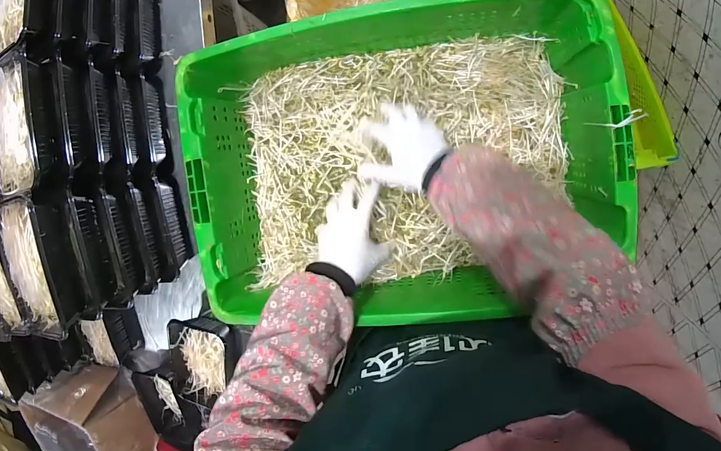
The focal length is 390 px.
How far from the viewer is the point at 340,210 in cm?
53.4

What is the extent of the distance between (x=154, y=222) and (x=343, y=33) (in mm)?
410

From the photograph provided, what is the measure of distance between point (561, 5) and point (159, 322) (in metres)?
0.88

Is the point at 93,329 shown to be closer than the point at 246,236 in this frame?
No

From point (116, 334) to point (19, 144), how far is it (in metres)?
0.52

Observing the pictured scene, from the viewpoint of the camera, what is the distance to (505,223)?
0.36 metres

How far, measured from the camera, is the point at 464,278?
22.25 inches

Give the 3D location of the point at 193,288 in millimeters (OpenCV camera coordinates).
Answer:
(-303, 119, 653)

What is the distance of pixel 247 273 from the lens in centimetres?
61.8

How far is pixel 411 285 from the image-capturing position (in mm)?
570

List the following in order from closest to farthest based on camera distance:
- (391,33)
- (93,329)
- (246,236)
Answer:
(391,33)
(246,236)
(93,329)

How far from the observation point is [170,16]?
55.0cm

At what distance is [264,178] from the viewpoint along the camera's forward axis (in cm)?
62.4

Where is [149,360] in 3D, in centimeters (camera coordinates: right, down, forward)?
(-45.9, 30.9, 72.4)

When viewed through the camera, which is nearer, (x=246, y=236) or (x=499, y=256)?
(x=499, y=256)

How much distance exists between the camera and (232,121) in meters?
0.57

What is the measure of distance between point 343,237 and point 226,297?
201mm

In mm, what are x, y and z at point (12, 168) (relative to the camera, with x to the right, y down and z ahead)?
(-427, -64, 326)

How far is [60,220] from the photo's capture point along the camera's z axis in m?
0.39

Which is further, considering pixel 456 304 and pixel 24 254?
pixel 456 304

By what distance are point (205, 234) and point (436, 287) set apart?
1.113 ft

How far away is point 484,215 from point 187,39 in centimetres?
54.4

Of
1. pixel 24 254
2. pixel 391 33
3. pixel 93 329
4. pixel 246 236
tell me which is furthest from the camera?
pixel 93 329
